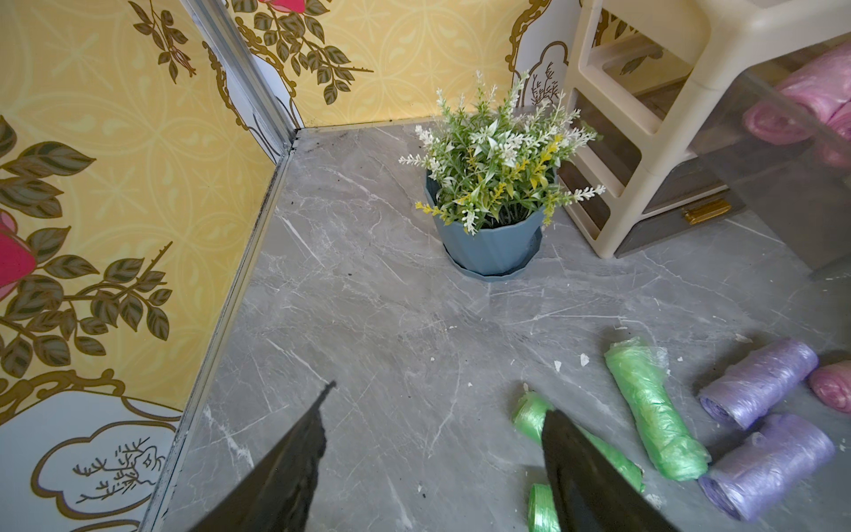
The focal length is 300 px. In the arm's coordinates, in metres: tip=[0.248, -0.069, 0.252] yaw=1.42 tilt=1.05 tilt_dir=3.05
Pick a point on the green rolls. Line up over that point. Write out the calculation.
Green rolls: at (653, 405)
Where the gripper would land: (454, 452)
Gap right in the picture: about 0.184 m
Gap up in the picture: about 0.032 m
Picture right, in the arm's axes = (cos(yaw), sin(yaw)) = (cos(1.42), sin(1.42)) = (0.150, 0.989)
Picture up, in the arm's axes = (-sin(yaw), cos(yaw)) = (-0.989, 0.150)
Move = gap right * picture right + gap up * picture up = 0.184 * (0.150, 0.989) + 0.032 * (-0.989, 0.150) = (-0.004, 0.187) m
Goal = tip + move = (0.248, -0.069) + (-0.004, 0.187) = (0.244, 0.118) m
Length of the move = sqrt((-0.004)^2 + 0.187^2) = 0.187 m
Already lined up (within 0.02 m)? 0.187 >= 0.02, so no
